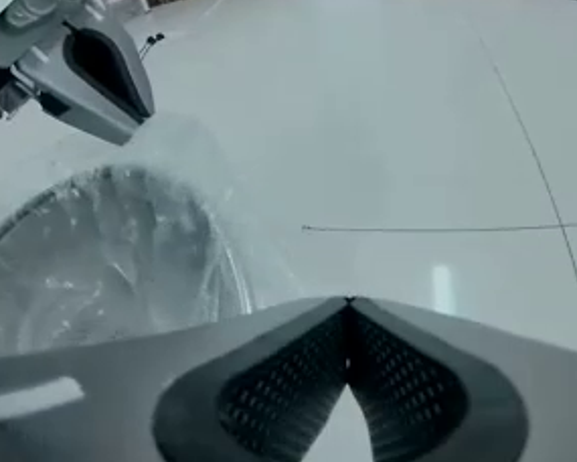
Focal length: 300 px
Query: What's the as-the-crow-flies distance from the spot at <142, 71> to the spot at <278, 41> (centimetres)?
Result: 79.8 centimetres
Query: I want to know how far the spot at <278, 41> is from the camera. (in centimetres)
Result: 85.8 centimetres
Query: Could you estimate how far the spot at <409, 88> is from the camera (centimetres)?
Result: 58.3 centimetres
Query: Which of these two is further from the camera: the spot at <377, 134>, the spot at <142, 71>?
Result: the spot at <377, 134>
Query: depth of the spot at <347, 86>
(in centimetres)
Result: 64.1 centimetres
